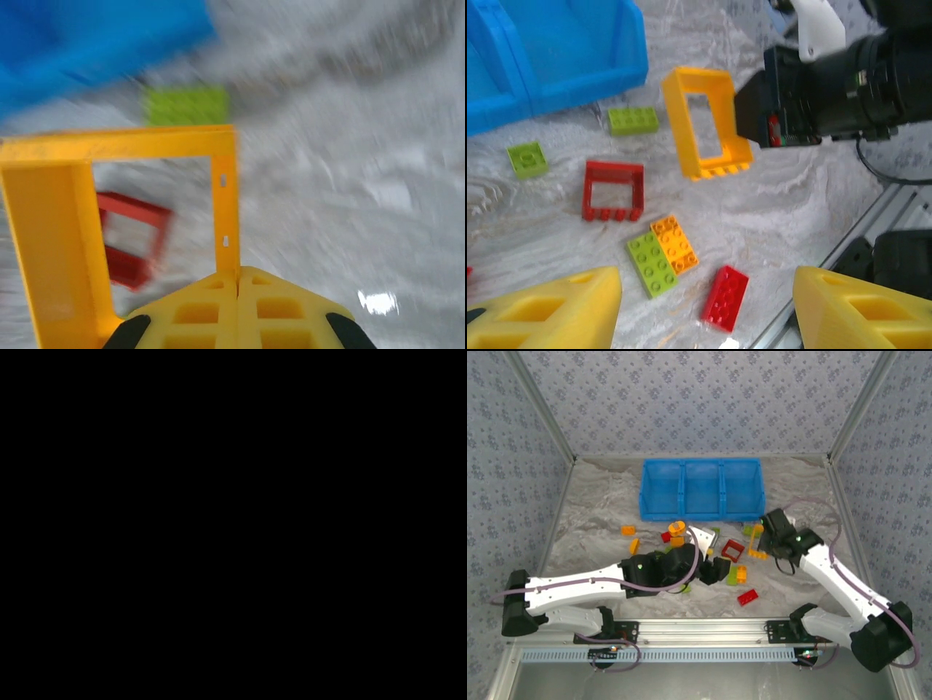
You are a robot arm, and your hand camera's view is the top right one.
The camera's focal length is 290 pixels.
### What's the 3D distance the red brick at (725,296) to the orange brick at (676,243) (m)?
Roughly 0.079 m

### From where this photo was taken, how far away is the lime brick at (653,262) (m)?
Roughly 0.302 m

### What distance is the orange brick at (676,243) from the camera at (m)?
Roughly 0.322 m

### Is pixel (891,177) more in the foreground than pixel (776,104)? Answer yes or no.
No

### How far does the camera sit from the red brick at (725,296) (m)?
Roughly 0.313 m

